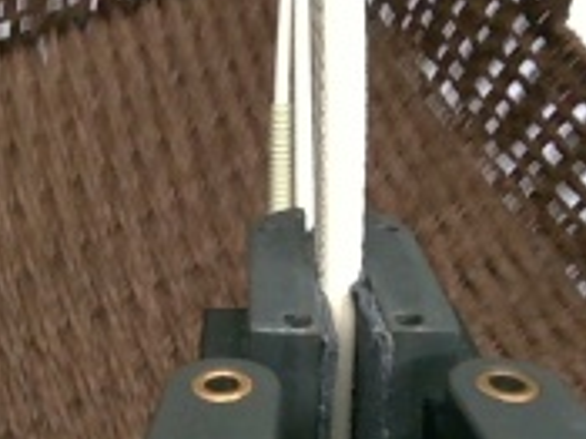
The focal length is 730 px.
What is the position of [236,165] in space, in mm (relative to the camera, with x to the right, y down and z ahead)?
(-22, -20, 275)

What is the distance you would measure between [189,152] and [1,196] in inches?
2.79

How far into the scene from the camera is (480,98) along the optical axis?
0.910ft

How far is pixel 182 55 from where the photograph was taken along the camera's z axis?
0.989 ft

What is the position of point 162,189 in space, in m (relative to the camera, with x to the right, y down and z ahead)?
(-0.049, -0.011, 0.267)

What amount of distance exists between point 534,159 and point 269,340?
205mm

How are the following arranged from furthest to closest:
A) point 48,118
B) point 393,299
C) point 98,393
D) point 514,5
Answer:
1. point 48,118
2. point 514,5
3. point 98,393
4. point 393,299

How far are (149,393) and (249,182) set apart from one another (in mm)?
87

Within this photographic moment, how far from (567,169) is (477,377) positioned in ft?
0.63

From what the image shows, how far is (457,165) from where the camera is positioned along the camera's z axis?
283mm

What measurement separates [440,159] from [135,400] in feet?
0.48

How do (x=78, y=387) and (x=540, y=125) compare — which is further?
(x=540, y=125)

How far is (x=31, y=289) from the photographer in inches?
9.51

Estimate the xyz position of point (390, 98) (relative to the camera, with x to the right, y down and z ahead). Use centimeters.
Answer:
(3.9, -4.9, 29.8)

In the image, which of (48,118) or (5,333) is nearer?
(5,333)

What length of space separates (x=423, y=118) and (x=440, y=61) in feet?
0.08

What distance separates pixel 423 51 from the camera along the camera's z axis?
29.9 cm

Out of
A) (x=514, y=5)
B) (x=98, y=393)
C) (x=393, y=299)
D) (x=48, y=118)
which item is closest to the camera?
(x=393, y=299)

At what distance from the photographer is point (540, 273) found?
0.26 meters

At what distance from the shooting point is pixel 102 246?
9.94 inches

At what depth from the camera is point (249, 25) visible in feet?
1.03

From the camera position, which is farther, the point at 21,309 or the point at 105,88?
the point at 105,88

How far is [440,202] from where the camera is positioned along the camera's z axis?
0.27 metres
